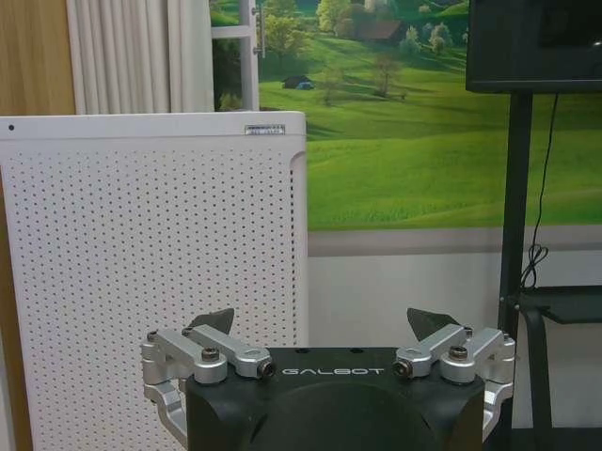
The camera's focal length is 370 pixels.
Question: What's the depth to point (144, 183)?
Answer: 64.6 cm

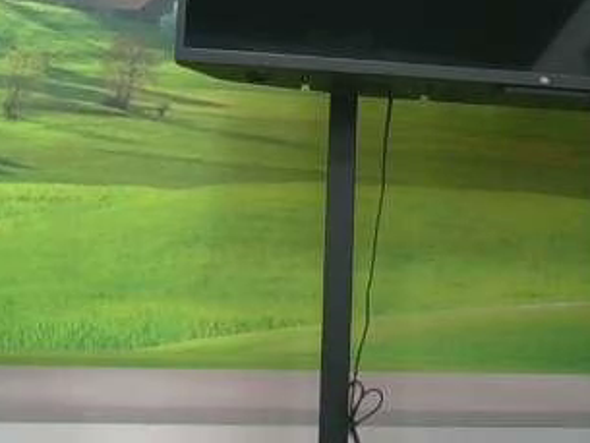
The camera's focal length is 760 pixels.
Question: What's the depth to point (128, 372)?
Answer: 116.9 cm

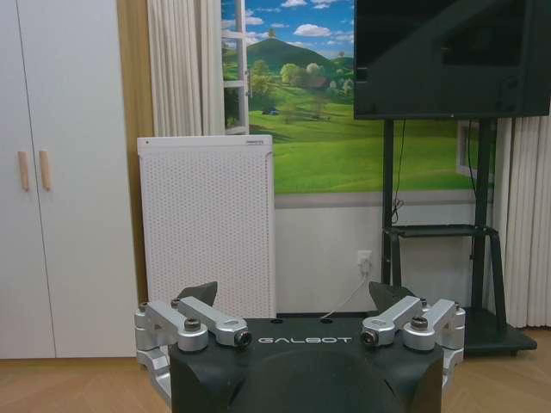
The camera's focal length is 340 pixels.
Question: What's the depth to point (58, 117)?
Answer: 138.3 cm

